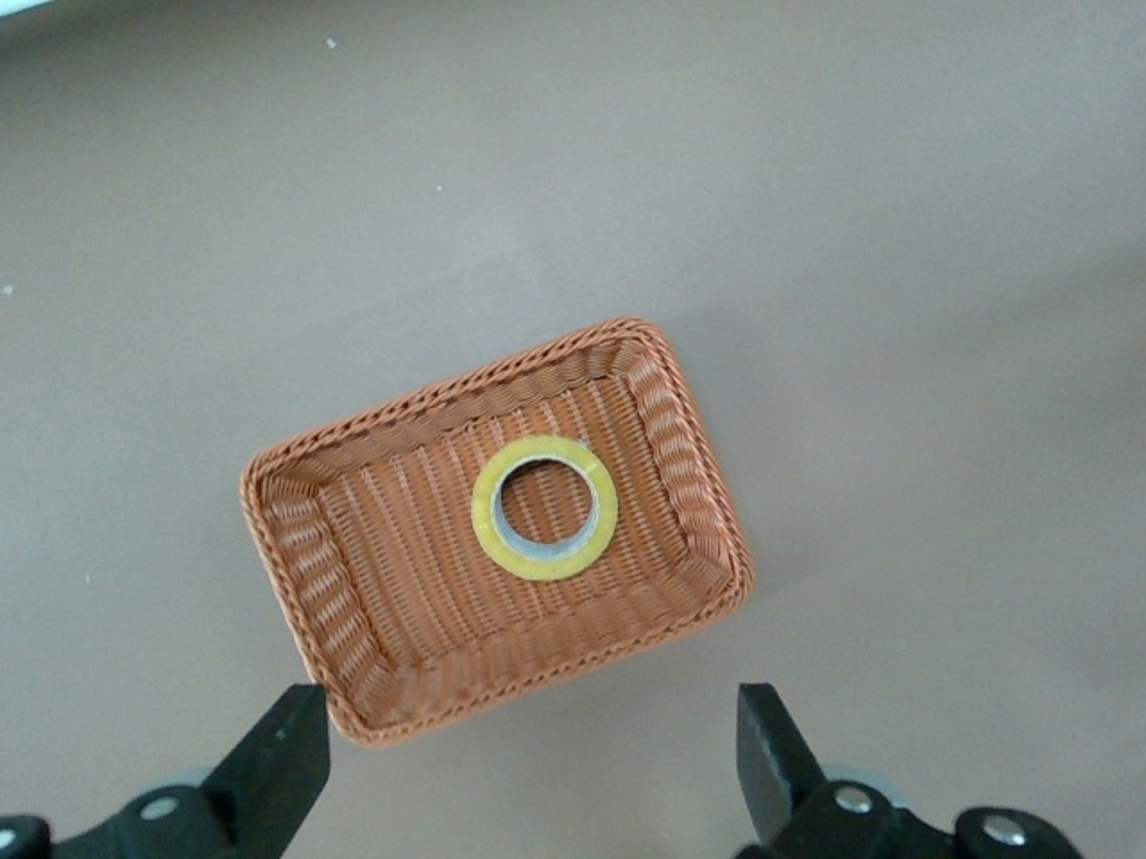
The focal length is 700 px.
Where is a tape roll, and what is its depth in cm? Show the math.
Location: (539, 562)
Opposite edges: (471, 508), (616, 508)
Apparent size = 616 − 471 = 145 px
True size ≈ 11.0 cm
Distance from the camera = focal length × true size / apparent size = 700 × 11.0 / 145 = 53.1 cm
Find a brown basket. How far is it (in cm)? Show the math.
Location: (419, 634)
Opposite edges: (285, 611), (709, 453)
Apparent size = √((709 − 285)² + (611 − 453)²) = 452 px
True size ≈ 33.7 cm
Distance from the camera = focal length × true size / apparent size = 700 × 33.7 / 452 = 52.2 cm
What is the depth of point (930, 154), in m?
0.584
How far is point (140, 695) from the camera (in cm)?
57.2
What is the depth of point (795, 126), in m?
0.579
